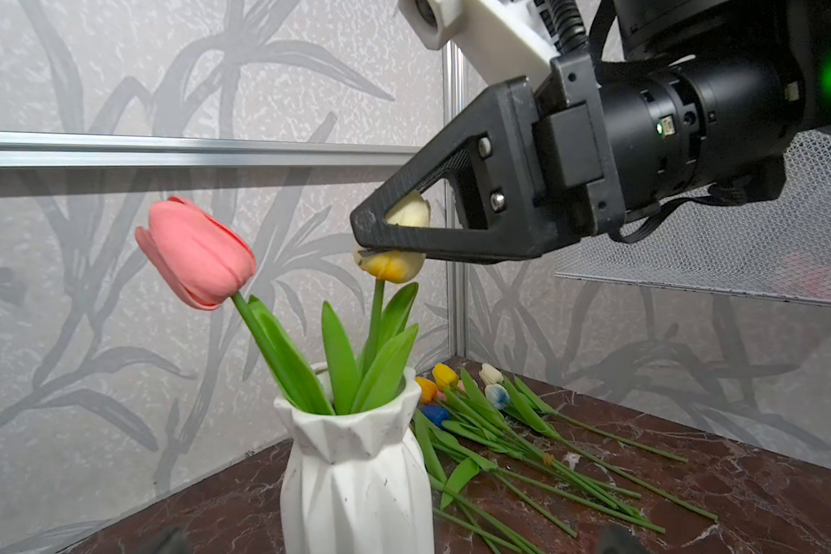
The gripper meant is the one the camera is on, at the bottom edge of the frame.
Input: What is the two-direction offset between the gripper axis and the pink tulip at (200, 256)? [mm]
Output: Left by 73 mm; up by 35 mm
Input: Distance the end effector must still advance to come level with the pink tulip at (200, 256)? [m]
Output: ~0.09 m
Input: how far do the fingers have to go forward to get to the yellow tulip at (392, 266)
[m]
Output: ~0.12 m
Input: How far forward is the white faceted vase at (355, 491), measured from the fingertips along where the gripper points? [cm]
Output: ~7 cm
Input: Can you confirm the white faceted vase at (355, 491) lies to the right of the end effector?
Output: No
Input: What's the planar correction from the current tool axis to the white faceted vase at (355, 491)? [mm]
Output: Left by 15 mm; down by 63 mm
